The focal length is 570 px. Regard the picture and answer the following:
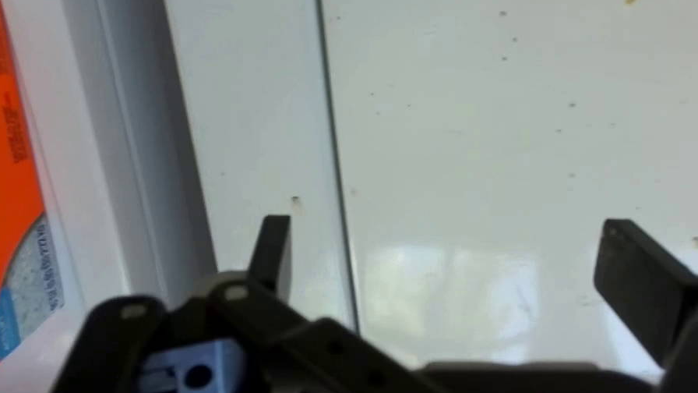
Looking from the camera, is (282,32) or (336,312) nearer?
(282,32)

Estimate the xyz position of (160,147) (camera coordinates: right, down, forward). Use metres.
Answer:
(-0.130, -0.034, 0.392)

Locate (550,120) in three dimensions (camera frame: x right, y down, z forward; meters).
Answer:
(0.102, -0.039, 0.291)

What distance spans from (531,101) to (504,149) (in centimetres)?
2.8

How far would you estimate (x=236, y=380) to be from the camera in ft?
0.386

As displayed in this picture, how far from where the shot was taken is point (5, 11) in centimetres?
32.6

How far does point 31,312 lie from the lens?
0.369m

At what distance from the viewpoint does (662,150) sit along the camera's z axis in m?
0.285

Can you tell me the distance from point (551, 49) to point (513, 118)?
0.125 ft

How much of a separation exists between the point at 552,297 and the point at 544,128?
0.325 feet

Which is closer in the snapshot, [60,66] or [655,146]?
[655,146]

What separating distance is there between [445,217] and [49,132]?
24.8 cm

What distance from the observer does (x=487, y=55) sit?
0.286 m

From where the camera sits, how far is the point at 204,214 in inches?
15.74

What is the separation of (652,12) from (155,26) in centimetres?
29.4

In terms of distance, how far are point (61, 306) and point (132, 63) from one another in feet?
0.582

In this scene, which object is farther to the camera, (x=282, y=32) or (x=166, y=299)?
(x=166, y=299)

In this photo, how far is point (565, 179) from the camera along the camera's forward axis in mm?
300

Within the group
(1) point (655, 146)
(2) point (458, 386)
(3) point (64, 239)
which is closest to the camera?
(2) point (458, 386)

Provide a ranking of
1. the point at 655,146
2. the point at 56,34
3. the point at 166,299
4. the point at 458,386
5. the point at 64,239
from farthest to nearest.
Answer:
the point at 166,299, the point at 64,239, the point at 56,34, the point at 655,146, the point at 458,386

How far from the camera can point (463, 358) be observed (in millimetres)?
356

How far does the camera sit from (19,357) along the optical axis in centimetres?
42.7

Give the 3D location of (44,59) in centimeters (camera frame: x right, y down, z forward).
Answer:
(-18.1, -8.1, 33.3)
